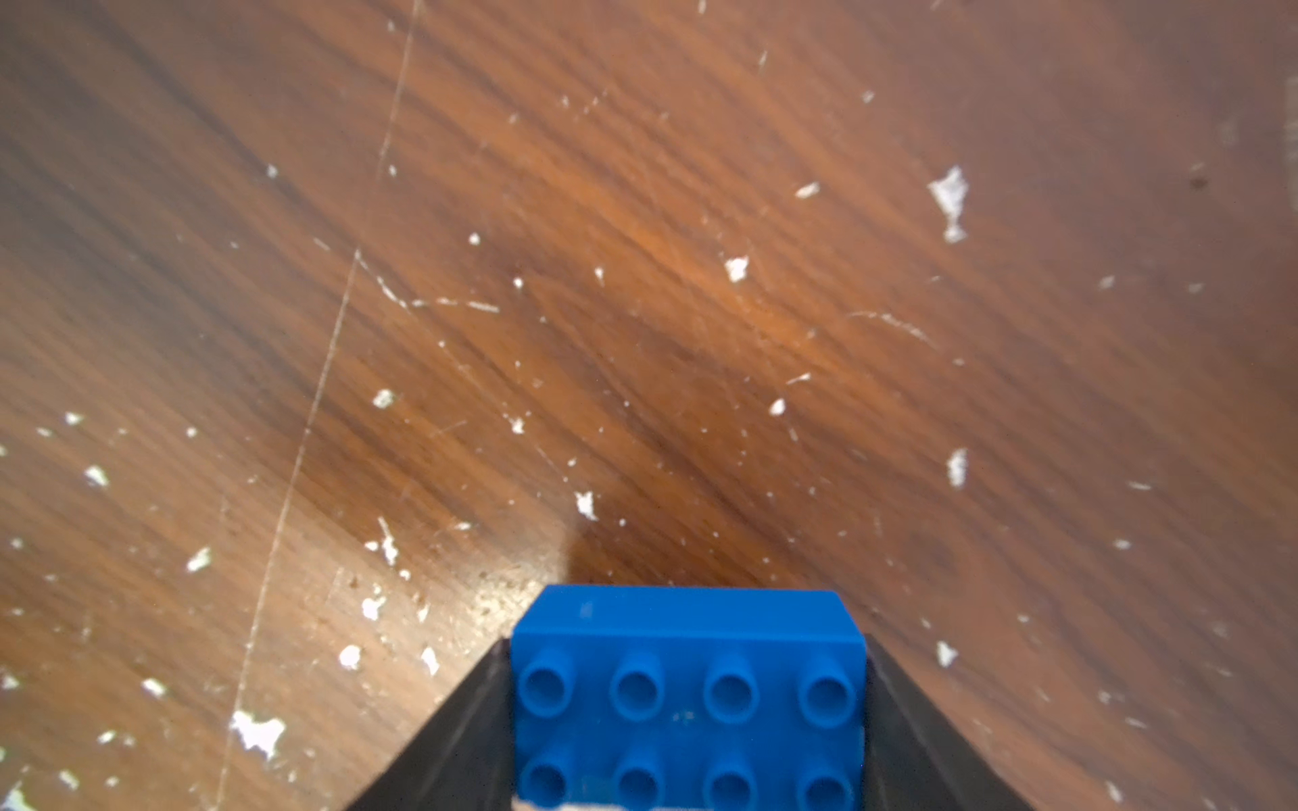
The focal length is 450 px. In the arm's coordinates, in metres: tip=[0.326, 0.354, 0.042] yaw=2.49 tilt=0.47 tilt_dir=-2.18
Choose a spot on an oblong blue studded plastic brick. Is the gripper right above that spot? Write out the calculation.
Oblong blue studded plastic brick: pixel (689, 673)
Spot straight below the gripper: (674, 668)
Error right in the image ≈ 0.003 m
Error up in the image ≈ 0.010 m
Image right, in the arm's axes = (cos(yaw), sin(yaw)) = (cos(2.49), sin(2.49)) = (-0.795, 0.606)
Image up, in the arm's axes = (-sin(yaw), cos(yaw)) = (-0.606, -0.795)
Move = error right × image right + error up × image up = 0.003 × (-0.795, 0.606) + 0.010 × (-0.606, -0.795) = (-0.008, -0.006) m
New position = tip + move = (0.326, 0.354) + (-0.008, -0.006) = (0.318, 0.348) m
Length of the move = √((-0.008)² + (-0.006)²) = 0.010 m
Lined up (within 0.02 m)? 0.010 < 0.02, so yes
